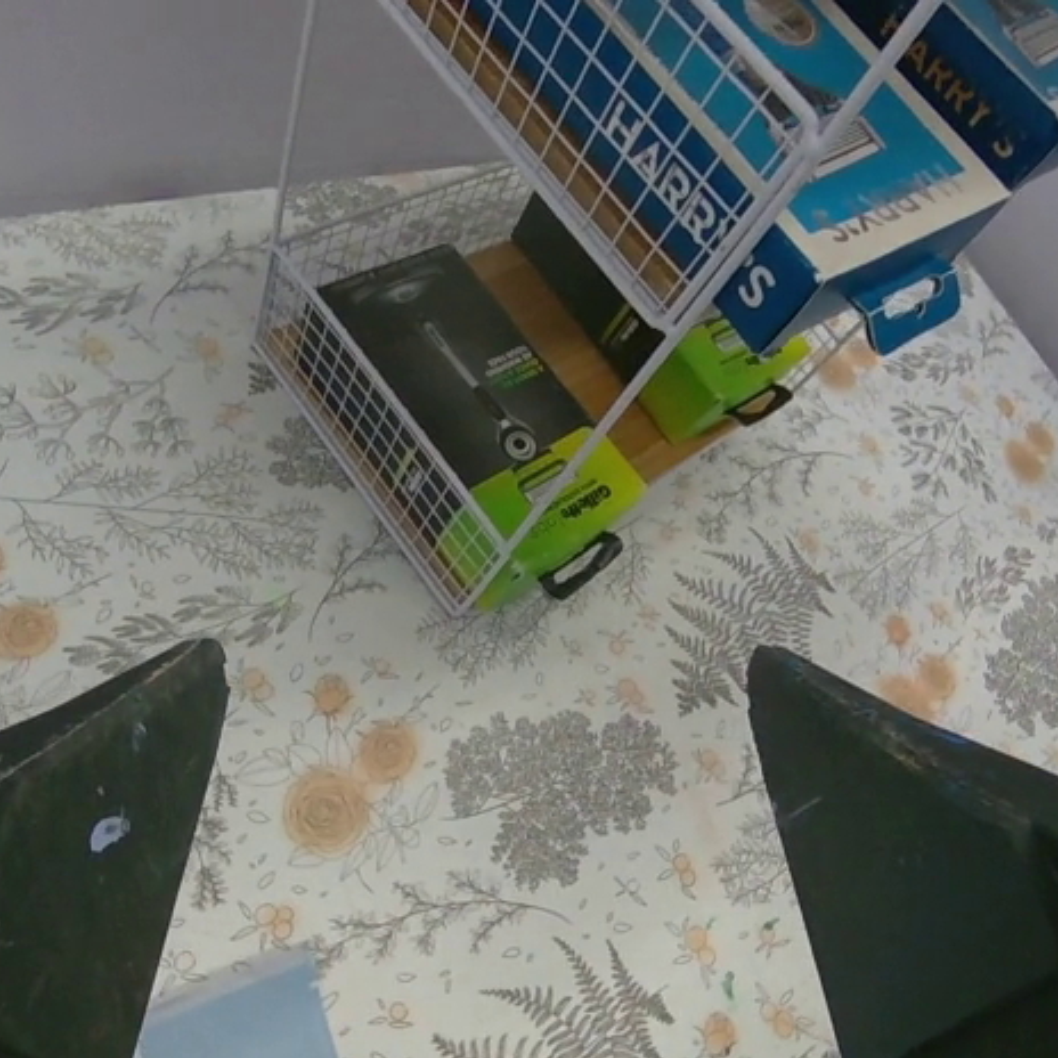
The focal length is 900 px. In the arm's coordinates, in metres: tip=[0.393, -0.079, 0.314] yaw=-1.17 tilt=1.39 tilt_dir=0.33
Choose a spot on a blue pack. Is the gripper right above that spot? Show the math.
Blue pack: pixel (1040, 80)
Spot straight below the gripper: (266, 899)
Offset right in the image ~ 0.219 m
Offset up in the image ~ 0.263 m
Image right, in the arm's axes = (cos(yaw), sin(yaw)) = (cos(-1.17), sin(-1.17)) = (0.390, -0.921)
Image up, in the arm's axes = (-sin(yaw), cos(yaw)) = (0.921, 0.390)
Move = offset right * image right + offset up * image up = 0.219 * (0.390, -0.921) + 0.263 * (0.921, 0.390) = (0.328, -0.099) m
Target = tip + move = (0.393, -0.079) + (0.328, -0.099) = (0.721, -0.178) m
Length of the move = sqrt(0.328**2 + (-0.099)**2) = 0.343 m
Lined up (within 0.02 m)? 0.343 >= 0.02, so no
